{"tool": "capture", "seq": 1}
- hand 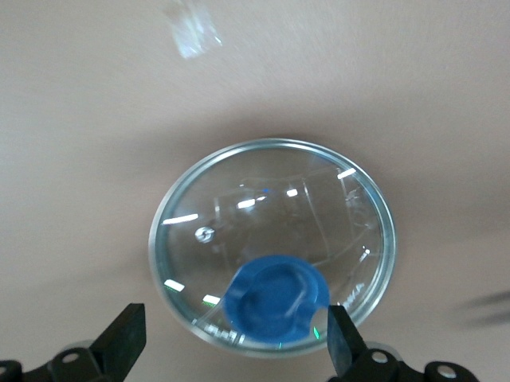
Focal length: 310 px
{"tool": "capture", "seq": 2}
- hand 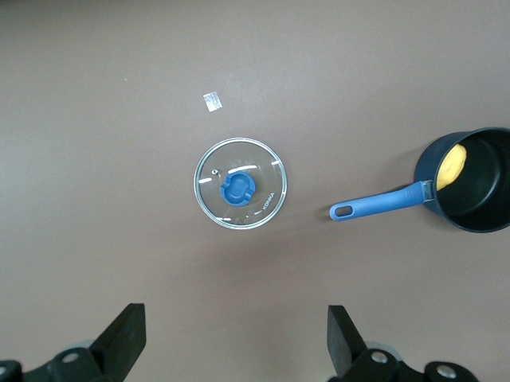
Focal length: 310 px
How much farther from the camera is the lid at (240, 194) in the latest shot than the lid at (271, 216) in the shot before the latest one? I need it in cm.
31.2 cm

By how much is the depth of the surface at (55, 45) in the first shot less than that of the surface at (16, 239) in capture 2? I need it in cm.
42.9 cm

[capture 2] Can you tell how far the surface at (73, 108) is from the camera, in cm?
About 56.0 cm

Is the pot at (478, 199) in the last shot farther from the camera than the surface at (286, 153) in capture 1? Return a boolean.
True

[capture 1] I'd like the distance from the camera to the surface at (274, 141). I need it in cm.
About 20.1 cm

